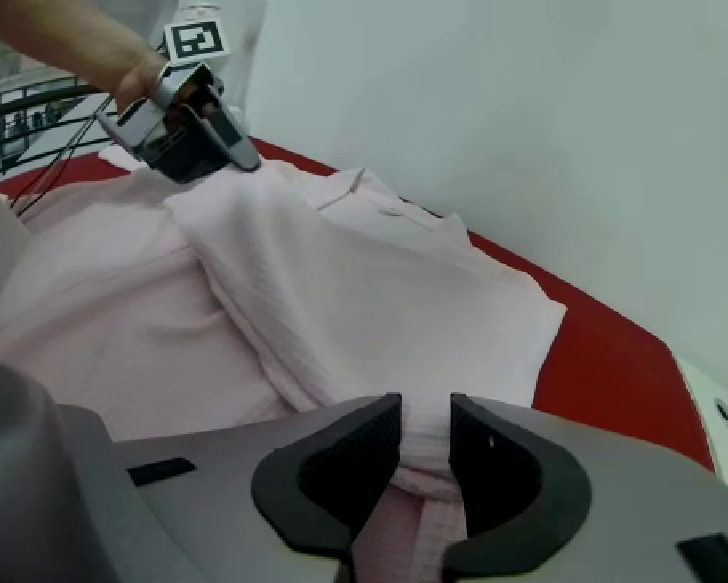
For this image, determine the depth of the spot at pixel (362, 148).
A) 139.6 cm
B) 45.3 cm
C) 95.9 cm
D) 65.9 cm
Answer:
B
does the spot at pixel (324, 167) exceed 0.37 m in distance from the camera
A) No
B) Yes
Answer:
B
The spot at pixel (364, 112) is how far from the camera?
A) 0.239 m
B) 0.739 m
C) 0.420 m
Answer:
C
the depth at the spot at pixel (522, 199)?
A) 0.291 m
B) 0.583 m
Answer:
A
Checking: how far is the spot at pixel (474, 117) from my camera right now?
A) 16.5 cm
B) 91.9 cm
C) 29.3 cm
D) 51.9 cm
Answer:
C
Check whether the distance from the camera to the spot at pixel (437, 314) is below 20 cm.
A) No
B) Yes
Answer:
B
